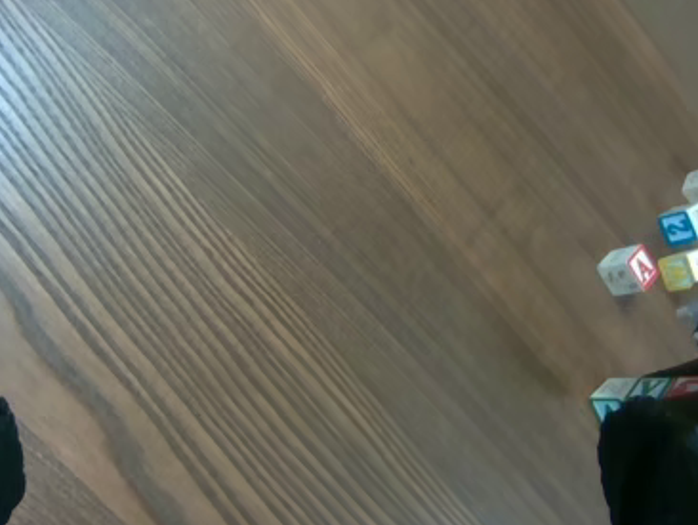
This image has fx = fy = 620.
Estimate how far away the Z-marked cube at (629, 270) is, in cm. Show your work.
Actual size ≈ 4.1 cm
Opposite edges: (606, 282), (652, 259)
Size in pixels = sqrt((652 - 606)^2 + (282 - 259)^2) = 51 px
Distance = focal length * actual size / size in pixels = 620 * 4.1 / 51 = 49.8 cm
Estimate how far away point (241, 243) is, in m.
0.38
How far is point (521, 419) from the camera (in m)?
0.44
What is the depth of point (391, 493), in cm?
38.4
